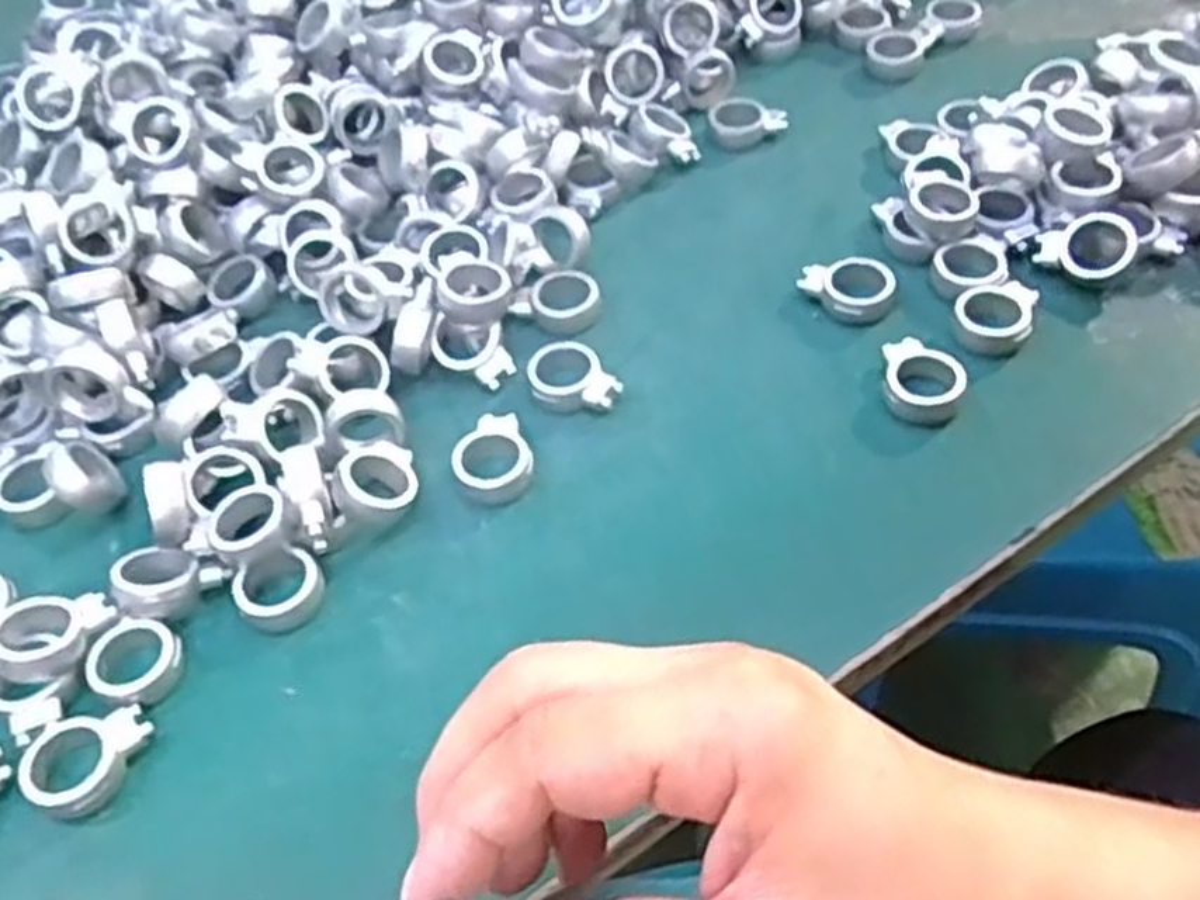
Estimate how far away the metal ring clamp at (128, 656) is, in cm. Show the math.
Edge pixels: (84, 662), (182, 661)
Real size ≈ 2.9 cm
Size in pixels = √((182 - 84)² + (662 - 661)²) = 98 px
Focal length ≈ 1060 px
Distance = focal length × real size / size in pixels = 1060 × 2.9 / 98 = 31.4 cm
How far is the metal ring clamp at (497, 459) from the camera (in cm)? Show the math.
Edge pixels: (492, 414), (492, 505)
Real size ≈ 3.0 cm
Size in pixels = 505 - 414 = 91 px
Distance = focal length × real size / size in pixels = 1060 × 3.0 / 91 = 34.9 cm
